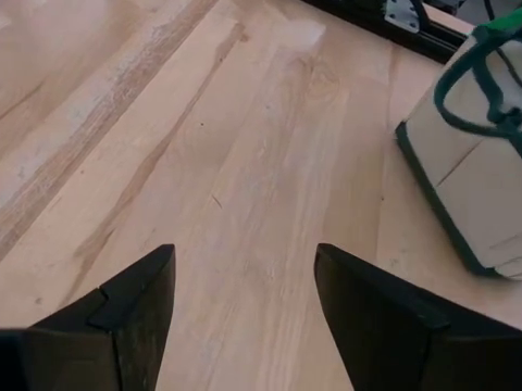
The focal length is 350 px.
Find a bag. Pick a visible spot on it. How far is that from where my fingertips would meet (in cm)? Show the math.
Where the fingertips would meet: pixel (243, 258), depth ≈ 10.9 cm
Bag: pixel (476, 134), depth ≈ 26.3 cm
Ahead = object depth − fingertip depth = 26.3 − 10.9 = 15.4 cm
Right of the fingertips ≈ 19.2 cm
Down from the fingertips ≈ -6.7 cm
Total distance = √(ahead² + right² + down²) = √(15.4² + 19.2² + (-6.7)²) = 25.5 cm
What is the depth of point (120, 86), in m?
0.311
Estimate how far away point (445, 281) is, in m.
0.278
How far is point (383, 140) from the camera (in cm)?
35.9
